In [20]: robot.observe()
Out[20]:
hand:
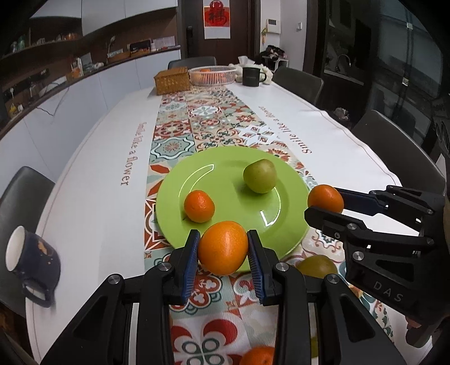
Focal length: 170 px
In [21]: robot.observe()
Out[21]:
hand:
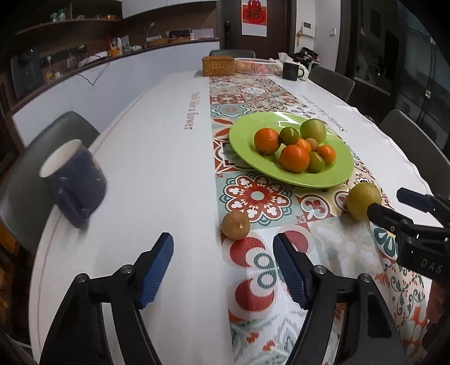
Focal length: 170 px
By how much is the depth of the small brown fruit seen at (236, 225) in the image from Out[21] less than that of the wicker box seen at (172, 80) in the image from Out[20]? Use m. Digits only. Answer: 0.477
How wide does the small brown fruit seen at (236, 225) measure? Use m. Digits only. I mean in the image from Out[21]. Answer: 0.028
